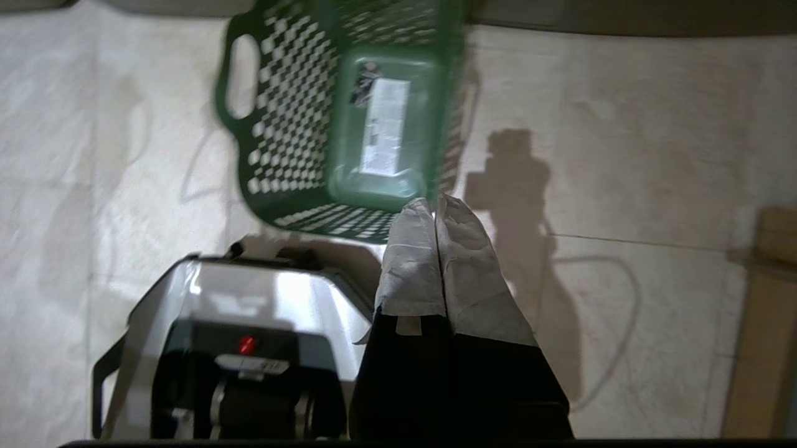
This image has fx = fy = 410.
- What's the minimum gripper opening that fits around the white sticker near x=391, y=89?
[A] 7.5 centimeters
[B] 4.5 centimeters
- [A]
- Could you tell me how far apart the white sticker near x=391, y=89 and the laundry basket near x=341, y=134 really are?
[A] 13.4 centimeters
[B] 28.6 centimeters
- [A]
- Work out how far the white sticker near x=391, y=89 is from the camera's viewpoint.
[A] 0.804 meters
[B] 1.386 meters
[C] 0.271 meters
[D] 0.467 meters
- [A]
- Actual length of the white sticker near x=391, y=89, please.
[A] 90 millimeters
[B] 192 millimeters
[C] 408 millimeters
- [B]
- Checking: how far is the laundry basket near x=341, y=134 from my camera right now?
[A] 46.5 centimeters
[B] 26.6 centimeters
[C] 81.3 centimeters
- [C]
